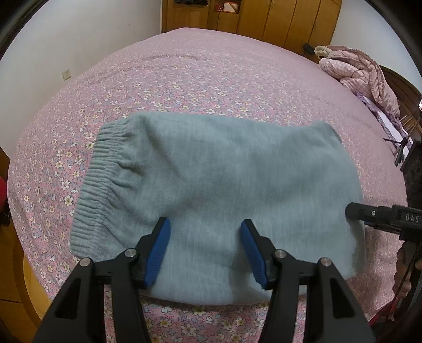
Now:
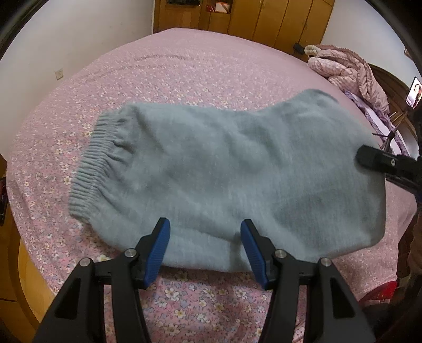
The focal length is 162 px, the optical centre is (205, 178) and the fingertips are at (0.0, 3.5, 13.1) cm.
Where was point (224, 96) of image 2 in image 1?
[244, 101]
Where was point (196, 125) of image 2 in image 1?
[218, 141]
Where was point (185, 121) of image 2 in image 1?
[204, 136]
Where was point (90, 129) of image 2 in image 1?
[93, 139]
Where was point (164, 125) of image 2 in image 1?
[181, 142]
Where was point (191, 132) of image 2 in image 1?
[212, 150]
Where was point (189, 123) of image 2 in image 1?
[209, 138]
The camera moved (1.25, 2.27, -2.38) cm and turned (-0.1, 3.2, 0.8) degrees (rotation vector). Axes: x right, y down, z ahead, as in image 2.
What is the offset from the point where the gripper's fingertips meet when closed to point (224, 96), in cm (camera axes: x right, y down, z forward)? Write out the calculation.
In image 1: (244, 101)
Lens distortion: large, but it mostly cancels out here
Without the rotation = (244, 101) rotated by (0.1, -3.2, -0.8) degrees = (234, 101)
Parallax in x = 234 - 224 = 10 px
Pixels from centre = 234 - 205 = 29 px
Depth = (focal length * move right - pixels from centre * move ahead) / parallax = (162 * 1.25 - 29 * (-2.38)) / 10 = (202.5 - (-69.02)) / 10 = 271.52 / 10 = 27.2 cm
Right of the camera ~ 3.6 cm
Down from the camera ~ -15.4 cm
Offset = (right, down, depth) - fingertips = (3.6, -15.4, 27.2) - (0.0, 3.5, 13.1) = (3.6, -18.9, 14.1) cm
Between the fingers? no
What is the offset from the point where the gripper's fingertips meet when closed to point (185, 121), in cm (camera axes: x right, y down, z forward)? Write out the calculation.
In image 1: (204, 136)
Lens distortion: too large to triangulate
Estimated depth ~ 15.2 cm
Right of the camera ~ -2.0 cm
Down from the camera ~ -5.7 cm
Offset = (right, down, depth) - fingertips = (-2.0, -5.7, 15.2) - (0.0, 3.5, 13.1) = (-2.0, -9.2, 2.1) cm
Between the fingers? no
